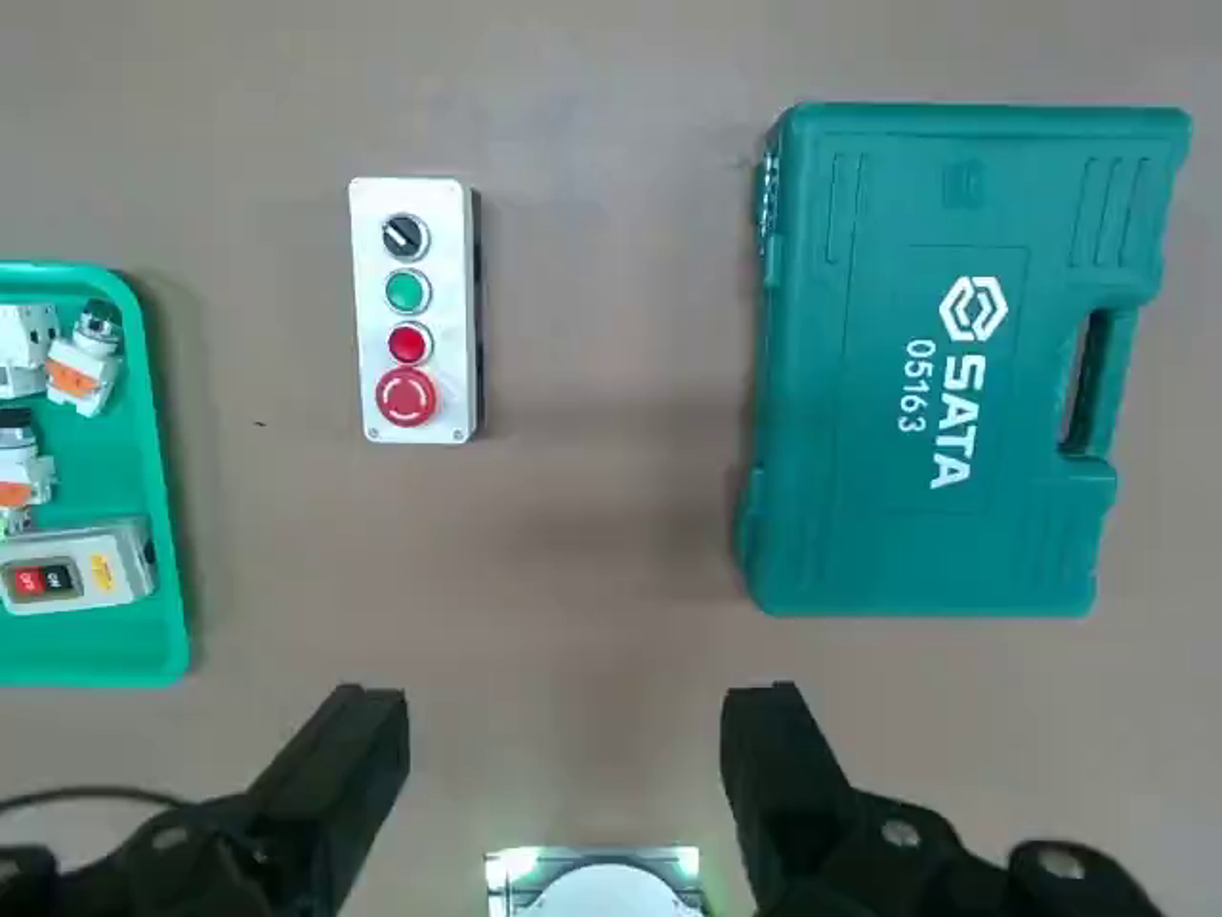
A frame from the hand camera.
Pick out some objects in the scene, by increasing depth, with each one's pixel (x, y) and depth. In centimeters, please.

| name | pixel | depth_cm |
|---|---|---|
| green plastic tool case | [951, 297] | 47.2 |
| white electrical connector | [27, 331] | 51.8 |
| green plastic tray | [111, 463] | 57.0 |

